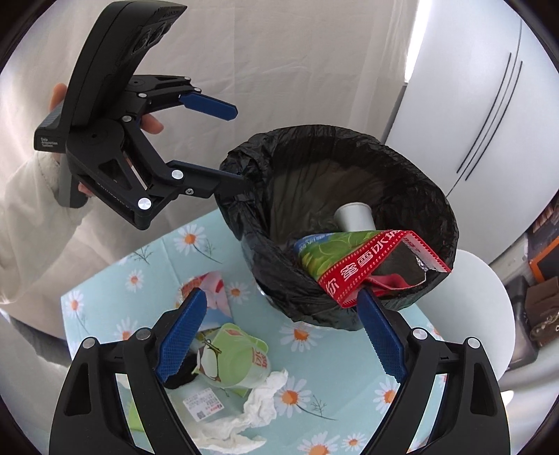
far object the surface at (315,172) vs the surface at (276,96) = The surface at (276,96)
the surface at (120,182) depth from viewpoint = 9.2 centimeters
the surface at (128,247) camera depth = 54.1 centimeters
